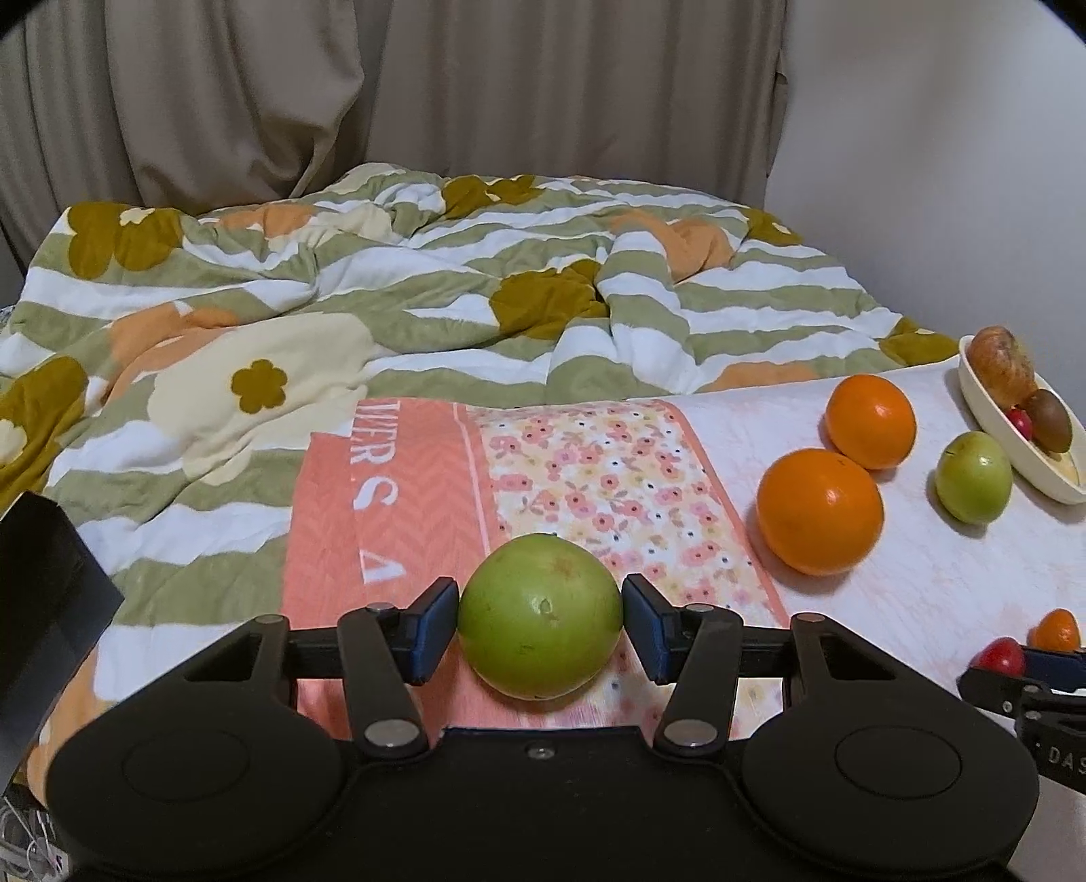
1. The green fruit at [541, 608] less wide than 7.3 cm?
yes
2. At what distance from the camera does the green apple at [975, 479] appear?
0.205 m
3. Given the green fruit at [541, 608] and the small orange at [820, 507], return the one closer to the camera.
the green fruit
